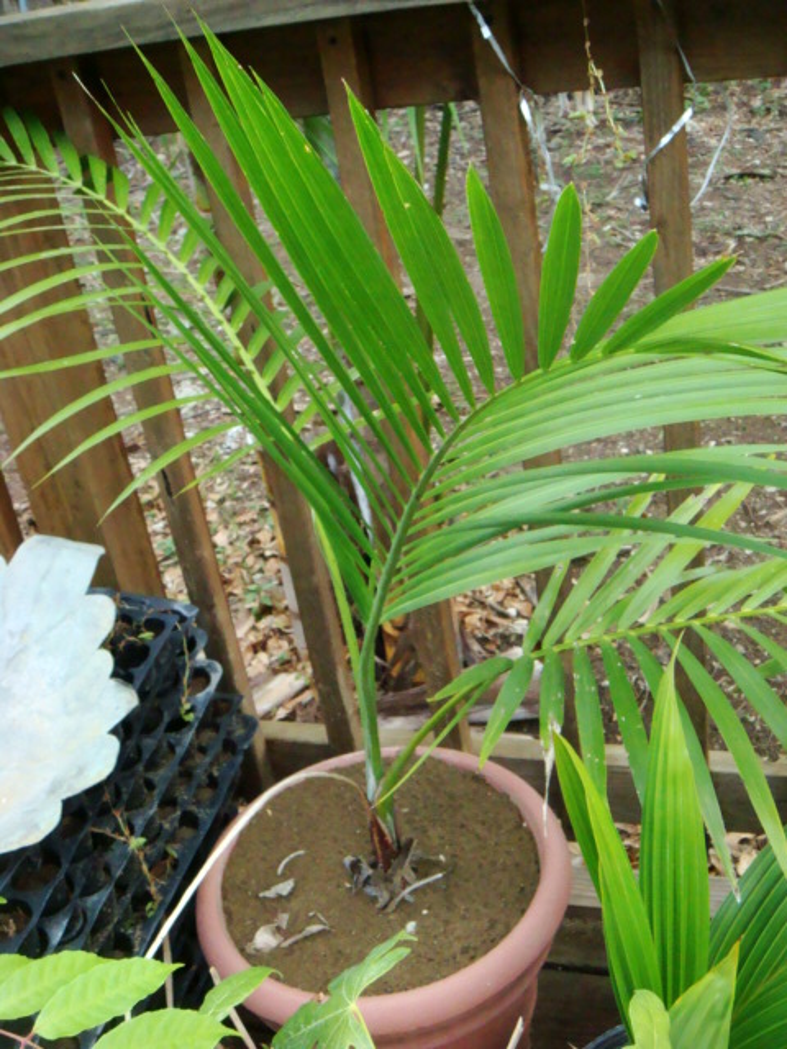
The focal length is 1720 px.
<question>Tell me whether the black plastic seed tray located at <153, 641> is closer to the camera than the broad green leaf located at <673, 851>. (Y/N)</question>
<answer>N</answer>
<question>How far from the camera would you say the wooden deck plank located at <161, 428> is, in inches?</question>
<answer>71.0</answer>
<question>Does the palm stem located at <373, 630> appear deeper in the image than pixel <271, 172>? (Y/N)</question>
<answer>Y</answer>
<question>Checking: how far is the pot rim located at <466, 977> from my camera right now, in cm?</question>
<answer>149.7</answer>
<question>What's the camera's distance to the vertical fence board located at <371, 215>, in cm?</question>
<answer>161.9</answer>
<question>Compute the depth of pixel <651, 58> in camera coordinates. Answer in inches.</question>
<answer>57.4</answer>
